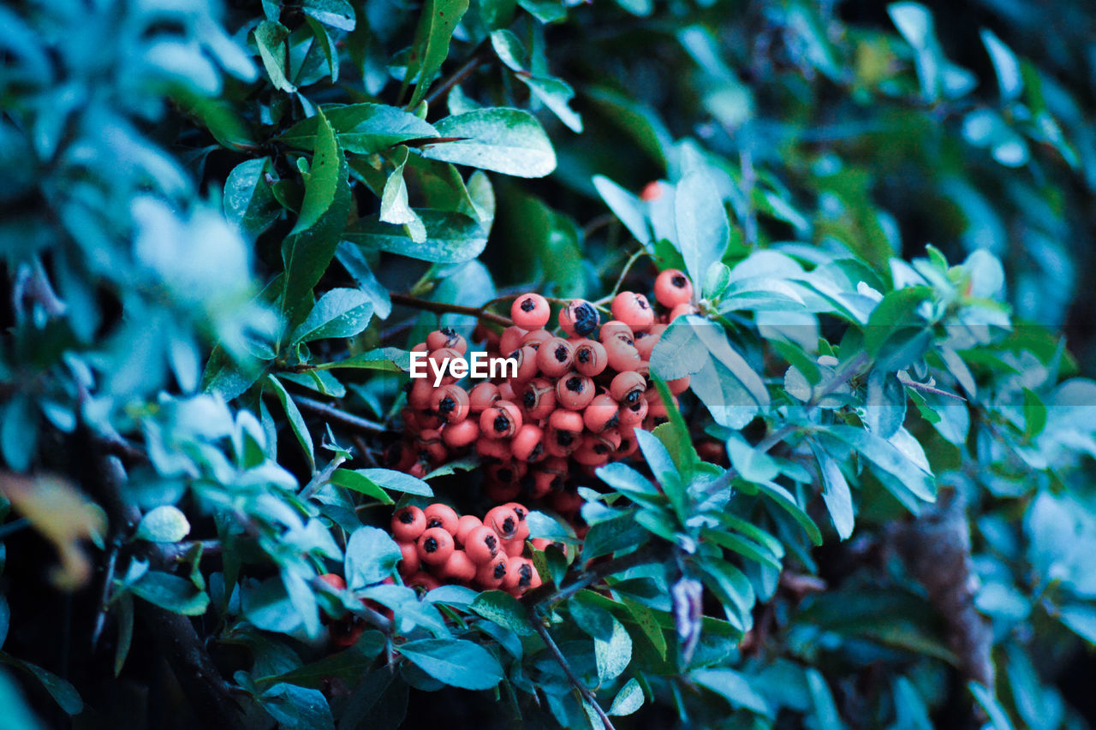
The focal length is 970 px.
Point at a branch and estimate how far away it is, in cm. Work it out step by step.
Pixel: (449, 309)
Edges: (391, 297), (513, 321)
Size in the image = sqrt((513 - 391)^2 + (321 - 297)^2) = 124 px
Actual size: about 2.5 cm
Depth = focal length * actual size / size in the image = 970 * 2.5 / 124 = 19.6 cm
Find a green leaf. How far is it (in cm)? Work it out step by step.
Pixel: (316, 223)
Edges: (292, 327), (327, 121)
Size in the image = sqrt((327 - 292)^2 + (327 - 121)^2) = 209 px
Actual size: about 3.5 cm
Depth = focal length * actual size / size in the image = 970 * 3.5 / 209 = 16.2 cm
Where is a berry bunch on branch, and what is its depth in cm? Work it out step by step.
Pixel: (546, 394)
Edges: (395, 467), (693, 311)
Size in the image = sqrt((693 - 395)^2 + (467 - 311)^2) = 336 px
Actual size: about 6.0 cm
Depth = focal length * actual size / size in the image = 970 * 6.0 / 336 = 17.3 cm
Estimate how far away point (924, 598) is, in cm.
25.3
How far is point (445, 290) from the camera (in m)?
0.196
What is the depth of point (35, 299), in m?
0.131
